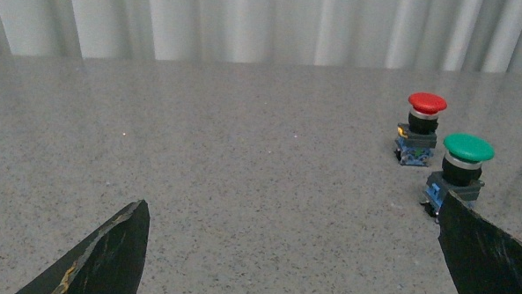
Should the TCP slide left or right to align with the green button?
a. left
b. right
b

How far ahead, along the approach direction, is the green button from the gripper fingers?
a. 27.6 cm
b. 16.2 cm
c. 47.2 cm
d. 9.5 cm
b

